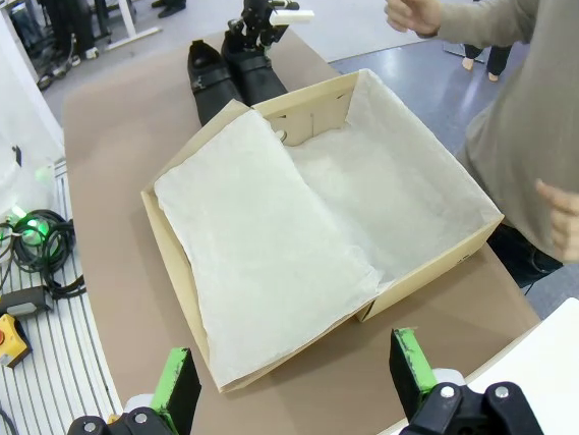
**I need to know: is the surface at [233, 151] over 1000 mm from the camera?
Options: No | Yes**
No

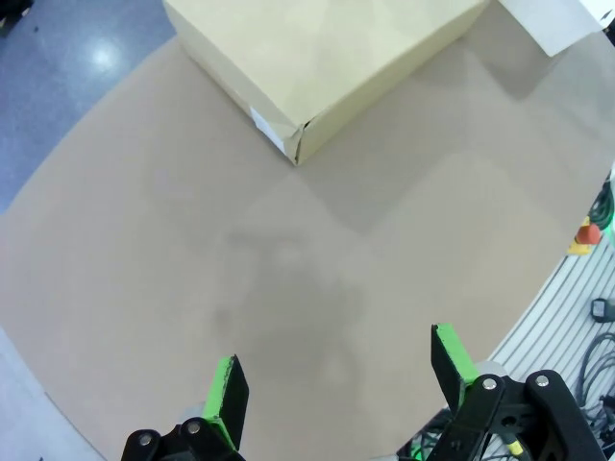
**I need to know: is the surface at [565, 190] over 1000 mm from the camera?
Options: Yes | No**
No

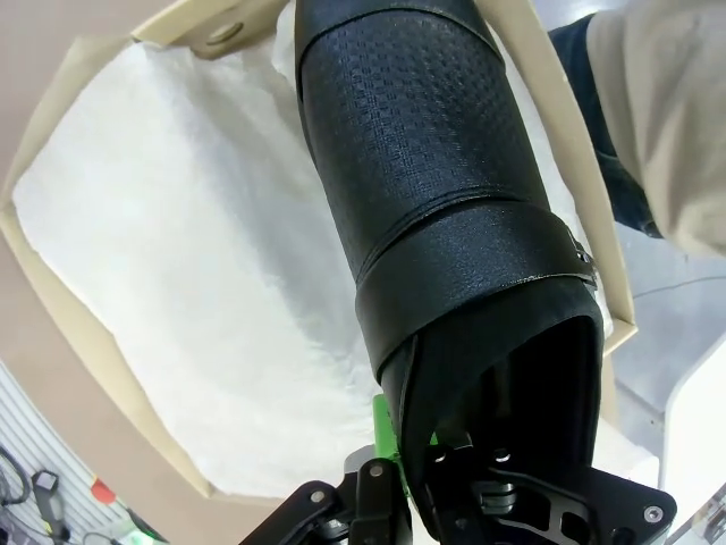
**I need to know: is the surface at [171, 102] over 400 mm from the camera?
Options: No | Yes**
No

